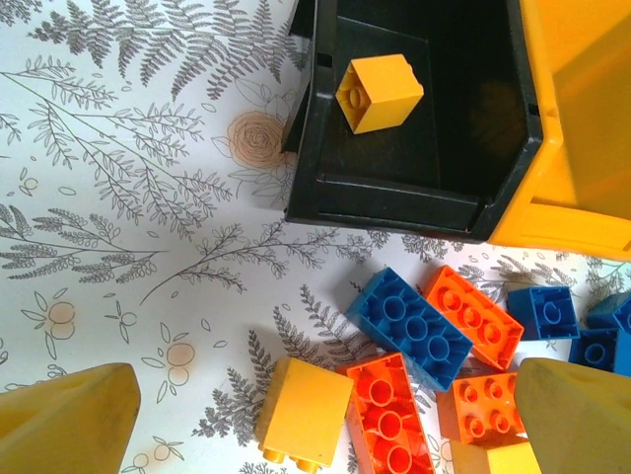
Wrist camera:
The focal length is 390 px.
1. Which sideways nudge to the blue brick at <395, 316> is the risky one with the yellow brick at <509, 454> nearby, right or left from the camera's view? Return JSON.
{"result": "right"}
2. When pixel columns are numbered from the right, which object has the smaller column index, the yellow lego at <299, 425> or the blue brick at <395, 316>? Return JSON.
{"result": "the blue brick"}
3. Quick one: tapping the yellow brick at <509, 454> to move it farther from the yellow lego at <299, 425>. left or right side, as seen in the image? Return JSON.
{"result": "left"}
